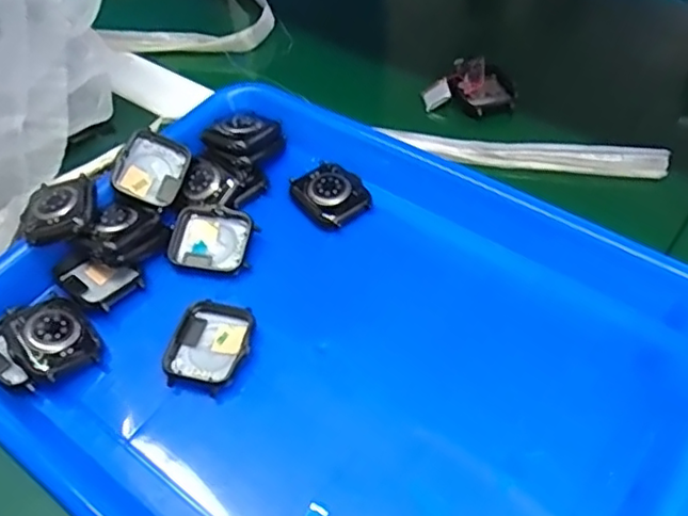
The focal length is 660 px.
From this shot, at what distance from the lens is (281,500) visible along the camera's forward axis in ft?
0.92

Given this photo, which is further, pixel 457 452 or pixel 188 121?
pixel 188 121

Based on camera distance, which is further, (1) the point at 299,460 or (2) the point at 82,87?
(2) the point at 82,87

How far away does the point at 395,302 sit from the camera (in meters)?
0.35

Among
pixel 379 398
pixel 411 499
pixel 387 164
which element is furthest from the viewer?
pixel 387 164

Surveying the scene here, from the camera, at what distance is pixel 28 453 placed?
12.11 inches

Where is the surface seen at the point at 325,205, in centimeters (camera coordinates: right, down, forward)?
(-1.0, -3.0, 37.4)

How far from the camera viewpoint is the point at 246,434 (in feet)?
0.99

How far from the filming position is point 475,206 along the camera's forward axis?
37.4 cm

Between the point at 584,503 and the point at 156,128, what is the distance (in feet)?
1.04

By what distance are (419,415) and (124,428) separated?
139 mm

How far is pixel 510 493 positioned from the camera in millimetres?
279

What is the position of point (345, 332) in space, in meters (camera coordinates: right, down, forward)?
(0.001, 0.038, 0.336)

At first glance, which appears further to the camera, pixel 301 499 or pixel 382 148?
pixel 382 148

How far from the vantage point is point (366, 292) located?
1.153 ft

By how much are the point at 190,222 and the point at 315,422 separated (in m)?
0.14

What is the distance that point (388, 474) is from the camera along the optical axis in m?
0.29

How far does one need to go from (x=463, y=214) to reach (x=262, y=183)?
119mm

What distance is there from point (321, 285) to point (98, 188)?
0.451ft

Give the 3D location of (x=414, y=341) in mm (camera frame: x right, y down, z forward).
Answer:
(35, 42, 330)

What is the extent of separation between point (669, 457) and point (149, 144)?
307 millimetres

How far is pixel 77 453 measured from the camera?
0.31 metres

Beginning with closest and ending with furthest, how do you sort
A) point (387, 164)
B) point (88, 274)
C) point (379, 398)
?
point (379, 398)
point (88, 274)
point (387, 164)
